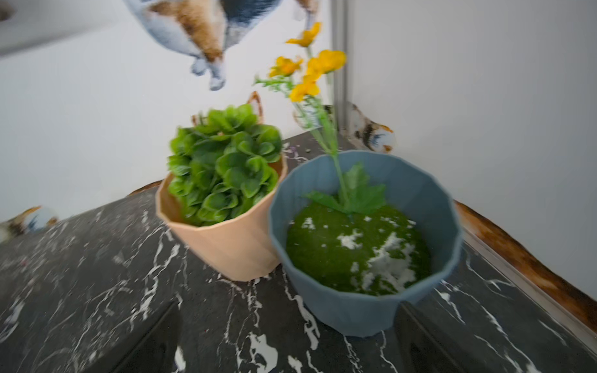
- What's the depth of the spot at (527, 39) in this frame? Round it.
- 0.21 meters
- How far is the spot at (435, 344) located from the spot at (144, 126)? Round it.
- 0.50 meters
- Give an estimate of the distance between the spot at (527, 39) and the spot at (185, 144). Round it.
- 0.32 meters
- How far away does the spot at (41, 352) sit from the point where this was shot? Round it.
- 0.24 meters
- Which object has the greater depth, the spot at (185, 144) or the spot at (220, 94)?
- the spot at (220, 94)
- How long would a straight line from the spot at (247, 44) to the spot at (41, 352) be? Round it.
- 0.50 meters
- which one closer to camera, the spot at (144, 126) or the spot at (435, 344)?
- the spot at (435, 344)
